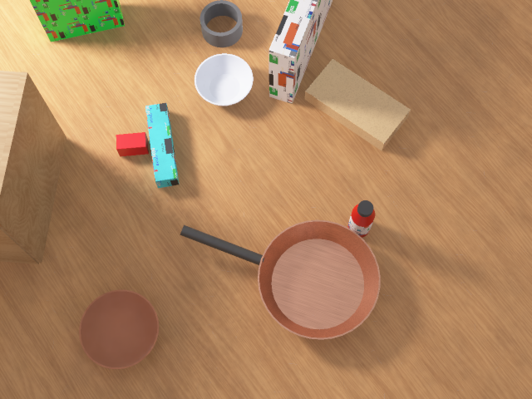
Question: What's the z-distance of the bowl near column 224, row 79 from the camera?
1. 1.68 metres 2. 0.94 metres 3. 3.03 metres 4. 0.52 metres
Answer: 1

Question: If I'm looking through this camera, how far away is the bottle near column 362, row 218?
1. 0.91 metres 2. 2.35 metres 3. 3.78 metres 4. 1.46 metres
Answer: 4

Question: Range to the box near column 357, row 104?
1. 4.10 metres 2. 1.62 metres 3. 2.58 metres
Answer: 2

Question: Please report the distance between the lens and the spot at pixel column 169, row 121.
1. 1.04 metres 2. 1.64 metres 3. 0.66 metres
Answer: 2

